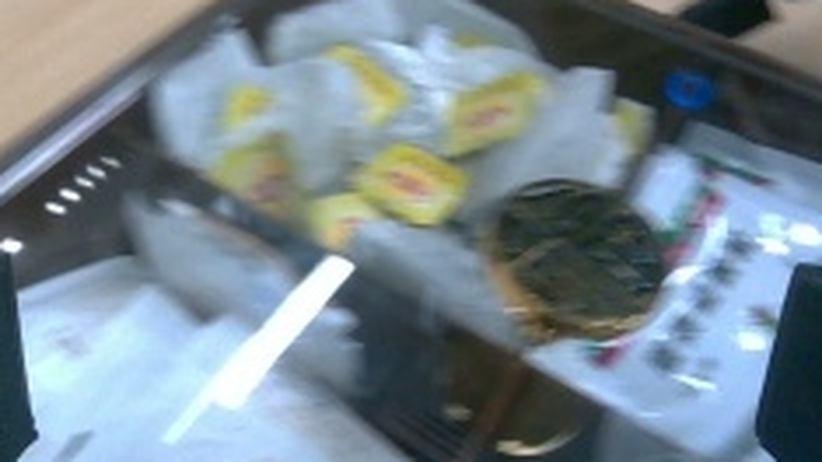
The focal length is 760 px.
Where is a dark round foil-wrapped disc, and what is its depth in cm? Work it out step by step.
Pixel: (578, 253)
Endpoints: (487, 260), (666, 260)
Size in pixels = 666 − 487 = 179 px
Physical size ≈ 3.2 cm
Distance = focal length × physical size / size in pixels = 760 × 3.2 / 179 = 13.6 cm
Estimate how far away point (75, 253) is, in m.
0.21
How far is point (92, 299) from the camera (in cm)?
20.5
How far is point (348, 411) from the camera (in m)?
0.18
